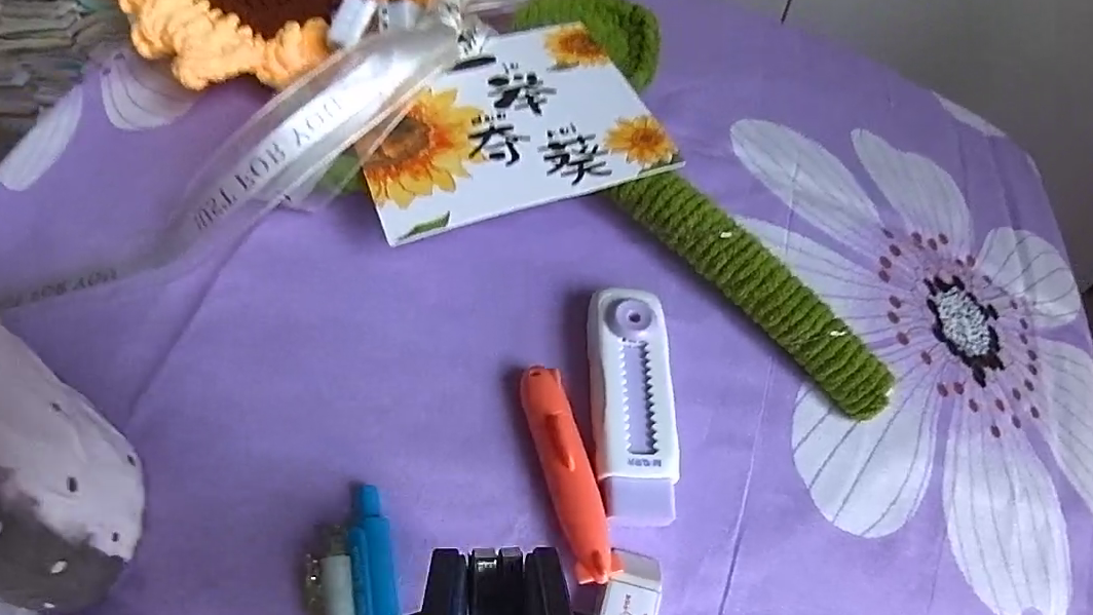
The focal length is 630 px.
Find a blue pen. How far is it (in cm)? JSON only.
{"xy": [369, 537], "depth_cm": 16.6}
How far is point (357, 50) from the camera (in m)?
0.187
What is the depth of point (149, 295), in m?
0.209
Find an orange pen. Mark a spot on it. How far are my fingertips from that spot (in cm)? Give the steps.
Where the fingertips would meet: at (497, 577), depth: about 12.9 cm
Orange pen: at (557, 439), depth: about 17.6 cm
Ahead = object depth - fingertip depth = 17.6 - 12.9 = 4.7 cm
Right of the fingertips: about 1.7 cm
Down from the fingertips: about -2.6 cm
Straight-line distance = sqrt(ahead^2 + right^2 + down^2) = sqrt(4.7^2 + 1.7^2 + (-2.6)^2) = 5.6 cm
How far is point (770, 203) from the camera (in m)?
0.241
